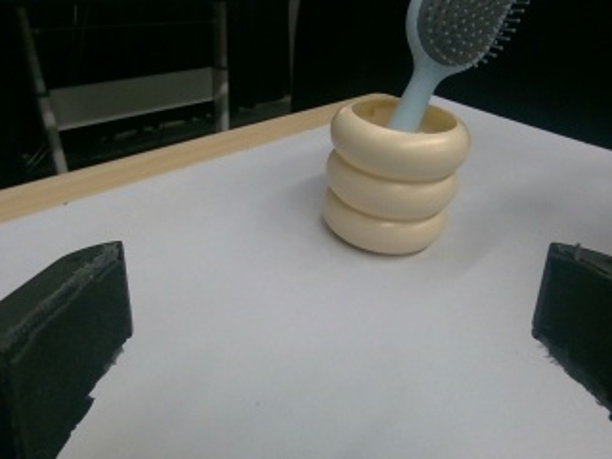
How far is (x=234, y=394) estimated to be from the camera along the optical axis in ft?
0.72

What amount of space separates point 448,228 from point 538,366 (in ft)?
0.48

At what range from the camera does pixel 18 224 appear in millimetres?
319

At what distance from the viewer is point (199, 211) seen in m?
0.36

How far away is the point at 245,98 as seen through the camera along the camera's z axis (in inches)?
93.04

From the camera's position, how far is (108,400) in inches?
8.25

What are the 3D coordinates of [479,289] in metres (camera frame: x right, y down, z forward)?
(0.128, 0.044, 0.310)

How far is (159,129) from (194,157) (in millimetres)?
1815

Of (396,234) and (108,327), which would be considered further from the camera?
(396,234)

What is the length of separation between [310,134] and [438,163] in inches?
10.44

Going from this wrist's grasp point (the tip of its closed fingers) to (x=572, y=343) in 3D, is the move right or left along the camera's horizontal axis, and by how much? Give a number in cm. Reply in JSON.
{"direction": "right", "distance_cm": 4.4}

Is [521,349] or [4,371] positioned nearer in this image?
[4,371]

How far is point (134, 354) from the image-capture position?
0.766ft

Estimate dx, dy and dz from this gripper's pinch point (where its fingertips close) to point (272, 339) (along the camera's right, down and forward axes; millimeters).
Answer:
(-27, 60, 140)

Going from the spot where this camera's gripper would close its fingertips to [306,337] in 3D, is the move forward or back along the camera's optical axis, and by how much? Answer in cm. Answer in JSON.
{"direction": "forward", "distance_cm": 14.3}

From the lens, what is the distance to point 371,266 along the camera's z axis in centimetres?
32.0

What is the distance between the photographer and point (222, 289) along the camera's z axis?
0.28 metres

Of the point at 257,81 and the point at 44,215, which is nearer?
the point at 44,215

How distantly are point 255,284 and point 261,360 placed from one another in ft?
0.21

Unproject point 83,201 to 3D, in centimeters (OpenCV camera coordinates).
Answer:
(-19.4, -2.4, 35.5)

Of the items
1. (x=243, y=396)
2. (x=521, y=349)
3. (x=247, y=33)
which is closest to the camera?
(x=243, y=396)

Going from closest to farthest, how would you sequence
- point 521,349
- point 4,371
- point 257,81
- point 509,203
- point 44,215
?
point 4,371 < point 521,349 < point 44,215 < point 509,203 < point 257,81

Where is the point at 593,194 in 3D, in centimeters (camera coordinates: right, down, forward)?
(31.2, -3.9, 45.7)

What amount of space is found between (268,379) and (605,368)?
0.18m

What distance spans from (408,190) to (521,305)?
11.6 centimetres

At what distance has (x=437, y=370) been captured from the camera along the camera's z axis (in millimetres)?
247

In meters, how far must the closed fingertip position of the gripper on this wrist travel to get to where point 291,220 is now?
0.25
